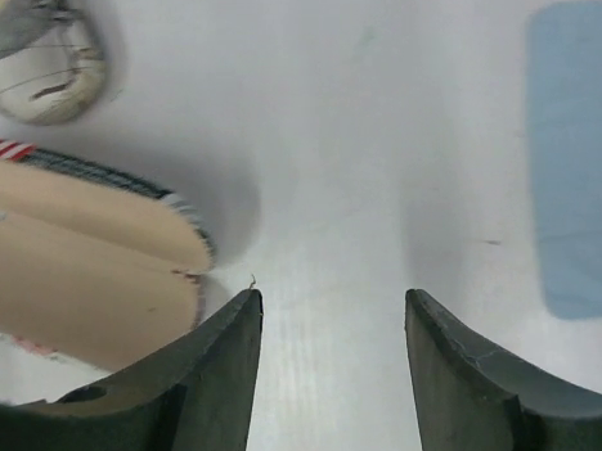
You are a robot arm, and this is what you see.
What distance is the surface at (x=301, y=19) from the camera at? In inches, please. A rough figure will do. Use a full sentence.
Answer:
The z-distance from the camera to the surface at (x=301, y=19) is 10 inches.
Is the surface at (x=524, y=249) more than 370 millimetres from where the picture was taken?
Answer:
no
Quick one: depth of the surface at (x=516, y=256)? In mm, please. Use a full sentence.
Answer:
The surface at (x=516, y=256) is at a depth of 221 millimetres.
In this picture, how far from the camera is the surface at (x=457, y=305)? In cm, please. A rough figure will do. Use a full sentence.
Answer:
The z-distance from the camera to the surface at (x=457, y=305) is 23 centimetres.
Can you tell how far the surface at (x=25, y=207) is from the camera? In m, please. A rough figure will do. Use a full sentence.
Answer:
The surface at (x=25, y=207) appears at a camera distance of 0.27 metres.
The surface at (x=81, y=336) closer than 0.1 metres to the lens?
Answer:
no
